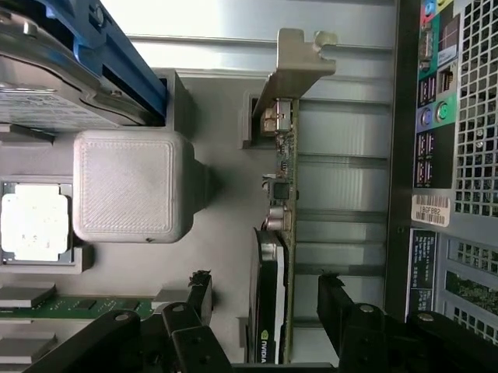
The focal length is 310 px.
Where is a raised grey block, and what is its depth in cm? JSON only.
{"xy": [128, 187], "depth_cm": 7.5}
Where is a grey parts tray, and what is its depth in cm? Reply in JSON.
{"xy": [217, 256], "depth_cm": 21.9}
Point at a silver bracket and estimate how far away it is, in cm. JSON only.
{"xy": [295, 67], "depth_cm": 9.6}
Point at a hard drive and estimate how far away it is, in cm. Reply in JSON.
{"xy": [47, 101], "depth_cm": 12.4}
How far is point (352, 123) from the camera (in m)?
0.222
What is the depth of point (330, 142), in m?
0.223
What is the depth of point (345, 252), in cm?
22.5
